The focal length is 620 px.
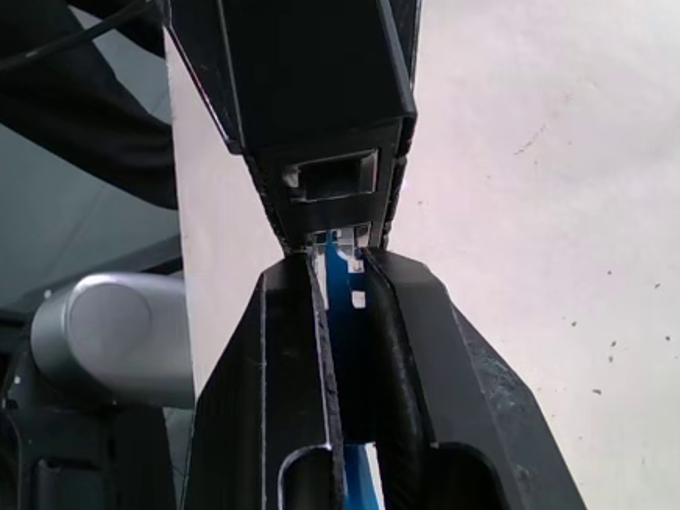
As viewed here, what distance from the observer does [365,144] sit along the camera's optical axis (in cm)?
7.2

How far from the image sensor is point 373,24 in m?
0.069

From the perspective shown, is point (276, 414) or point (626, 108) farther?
point (626, 108)

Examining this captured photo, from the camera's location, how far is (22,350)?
0.404m

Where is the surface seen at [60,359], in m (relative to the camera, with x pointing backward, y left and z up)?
(-0.375, 0.177, -0.066)

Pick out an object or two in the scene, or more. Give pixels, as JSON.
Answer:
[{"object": "blue Ethernet cable", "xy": [340, 303]}]

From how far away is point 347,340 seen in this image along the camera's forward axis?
0.275 feet

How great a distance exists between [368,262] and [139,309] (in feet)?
1.108

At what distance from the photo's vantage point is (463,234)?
0.694 ft

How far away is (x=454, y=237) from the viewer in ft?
0.696

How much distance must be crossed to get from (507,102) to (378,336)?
0.554 feet

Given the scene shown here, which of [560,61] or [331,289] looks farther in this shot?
[560,61]

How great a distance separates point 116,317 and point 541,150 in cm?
28.4

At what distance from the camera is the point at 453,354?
70mm

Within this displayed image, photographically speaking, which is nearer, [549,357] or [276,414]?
[276,414]

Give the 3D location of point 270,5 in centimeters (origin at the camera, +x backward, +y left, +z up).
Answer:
(-6.9, 0.8, 2.9)

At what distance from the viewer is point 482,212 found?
0.695ft
